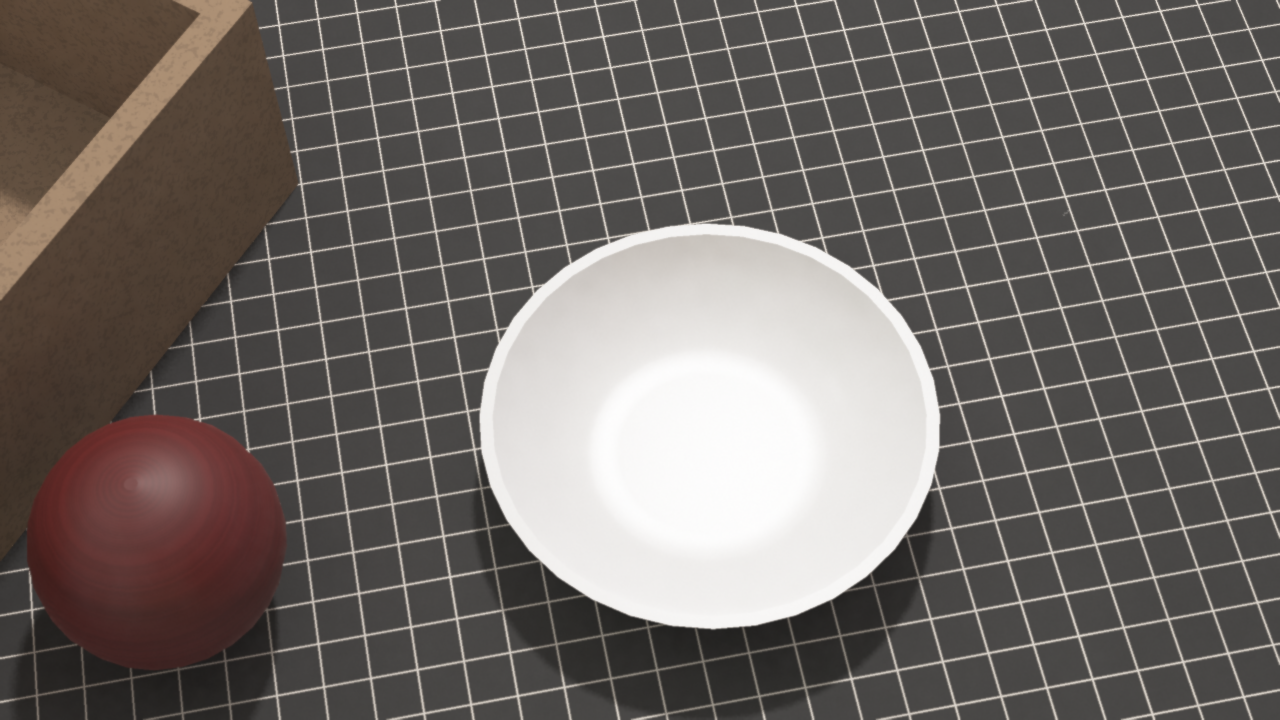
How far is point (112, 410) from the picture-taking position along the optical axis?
53.7 centimetres

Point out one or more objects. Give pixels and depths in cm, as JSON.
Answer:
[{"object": "bowl", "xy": [709, 426], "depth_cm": 53.2}]

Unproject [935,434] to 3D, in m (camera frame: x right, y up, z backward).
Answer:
(0.070, -0.018, -0.509)

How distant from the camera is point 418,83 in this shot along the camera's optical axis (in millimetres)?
591

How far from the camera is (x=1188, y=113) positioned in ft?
1.92

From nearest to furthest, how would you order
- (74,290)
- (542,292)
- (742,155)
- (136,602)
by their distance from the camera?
(136,602)
(74,290)
(542,292)
(742,155)

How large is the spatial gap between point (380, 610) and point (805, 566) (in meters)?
0.10

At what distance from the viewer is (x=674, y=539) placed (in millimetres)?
517

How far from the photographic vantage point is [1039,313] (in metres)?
0.55

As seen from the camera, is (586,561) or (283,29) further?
(283,29)

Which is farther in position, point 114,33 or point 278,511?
point 114,33

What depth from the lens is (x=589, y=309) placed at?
1.764ft

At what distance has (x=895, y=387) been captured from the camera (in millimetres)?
524

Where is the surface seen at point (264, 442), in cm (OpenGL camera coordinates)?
(-9.4, -2.1, -53.6)

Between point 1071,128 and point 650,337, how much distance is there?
0.13m

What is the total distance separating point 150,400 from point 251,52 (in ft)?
0.30

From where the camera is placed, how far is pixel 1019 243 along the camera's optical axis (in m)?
0.56

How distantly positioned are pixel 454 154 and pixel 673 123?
6.0cm
